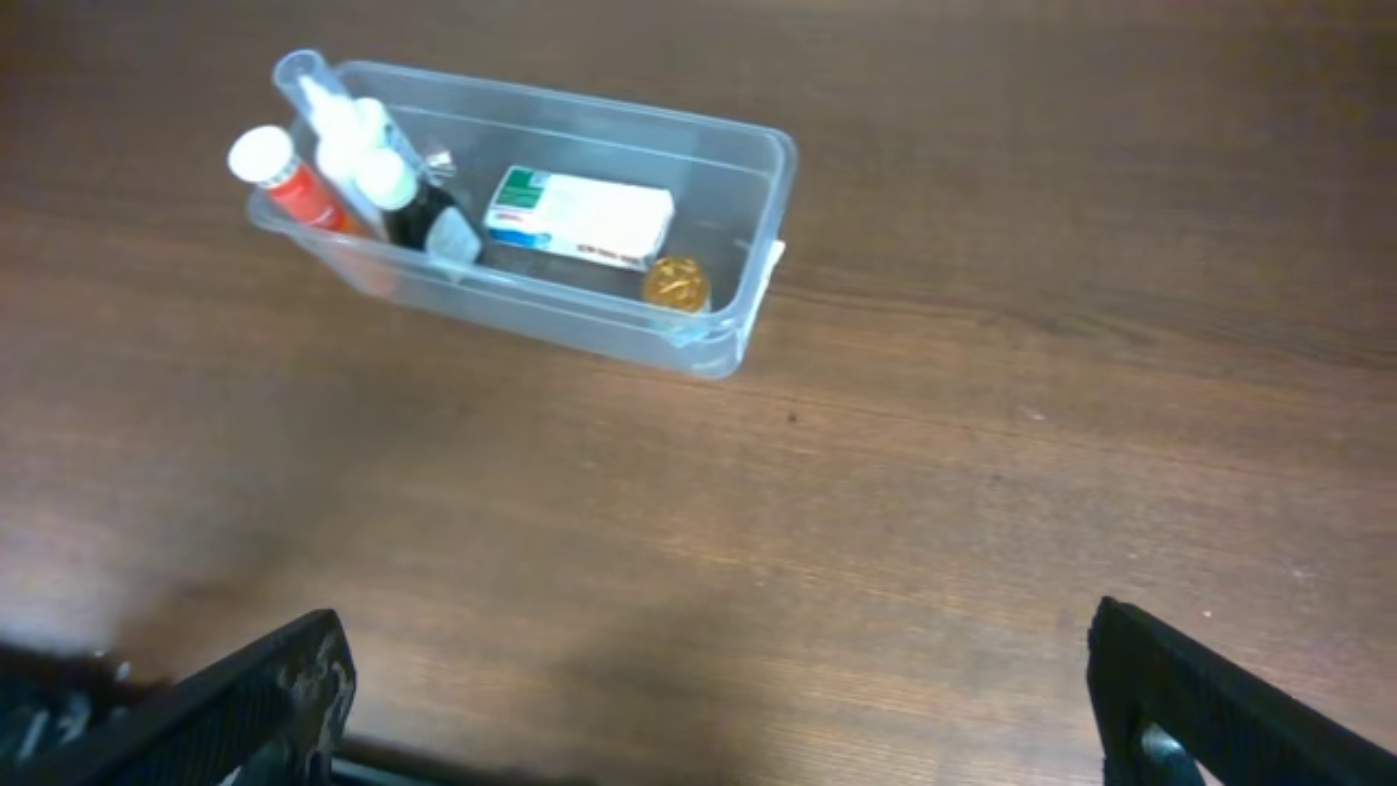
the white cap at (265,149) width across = 3.8 cm
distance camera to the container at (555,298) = 39.9 cm
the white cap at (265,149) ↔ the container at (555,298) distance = 18.3 cm
